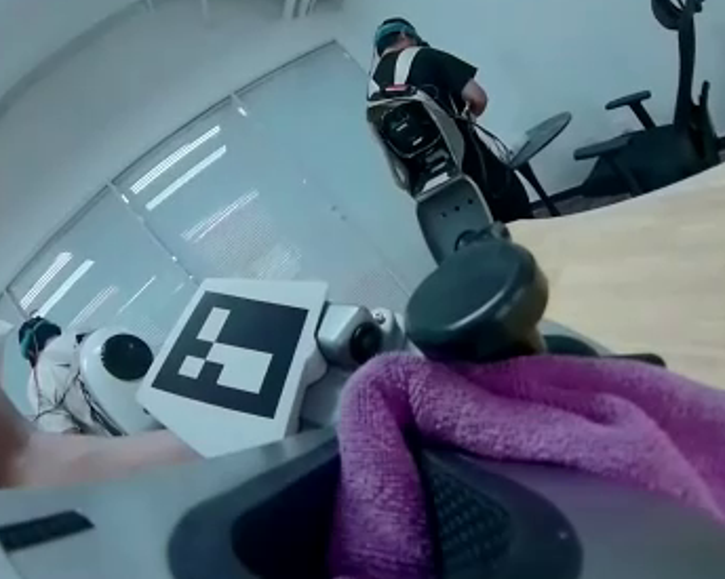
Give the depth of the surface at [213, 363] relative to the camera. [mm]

That's 117 mm.

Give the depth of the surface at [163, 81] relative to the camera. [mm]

That's 1956 mm.

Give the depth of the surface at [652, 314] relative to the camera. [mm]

That's 272 mm.

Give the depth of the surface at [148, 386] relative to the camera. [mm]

That's 108 mm.

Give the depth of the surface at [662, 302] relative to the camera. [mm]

That's 270 mm.

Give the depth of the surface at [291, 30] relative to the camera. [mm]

That's 2206 mm.

